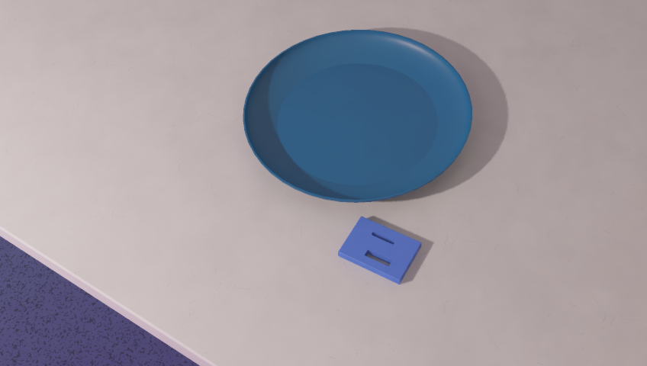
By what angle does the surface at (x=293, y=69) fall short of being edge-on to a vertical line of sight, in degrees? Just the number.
67
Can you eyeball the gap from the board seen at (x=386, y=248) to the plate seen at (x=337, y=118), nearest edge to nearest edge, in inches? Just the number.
0.5
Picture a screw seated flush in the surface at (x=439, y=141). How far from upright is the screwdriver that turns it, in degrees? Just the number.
18
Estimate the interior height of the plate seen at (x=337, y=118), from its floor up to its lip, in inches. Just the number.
0.8
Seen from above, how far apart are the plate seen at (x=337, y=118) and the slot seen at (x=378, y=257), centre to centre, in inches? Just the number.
7.1
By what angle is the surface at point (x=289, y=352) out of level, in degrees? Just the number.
0
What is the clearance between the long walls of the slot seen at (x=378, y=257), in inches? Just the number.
0.3
